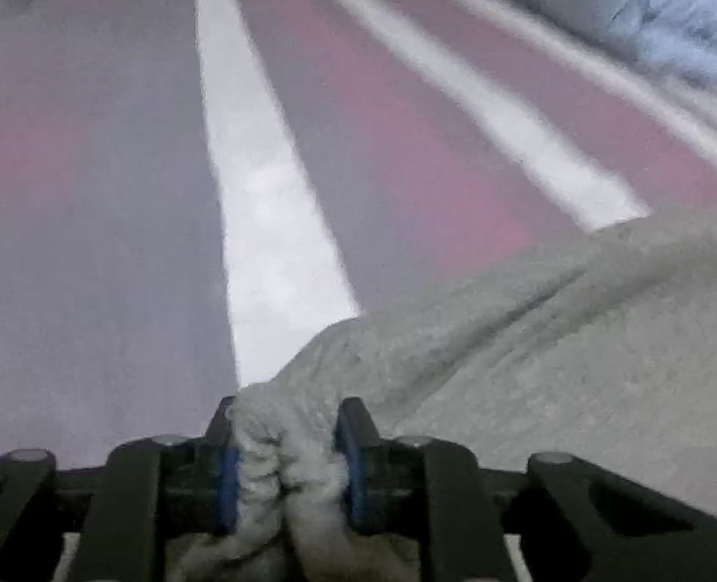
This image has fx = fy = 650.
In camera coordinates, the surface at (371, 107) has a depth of 48.2 cm.
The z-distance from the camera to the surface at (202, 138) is 41.1 cm.
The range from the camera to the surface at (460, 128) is 46.5 cm.
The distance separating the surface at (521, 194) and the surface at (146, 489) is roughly 34.4 cm.
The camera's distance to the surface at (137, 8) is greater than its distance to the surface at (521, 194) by 30.6 cm.
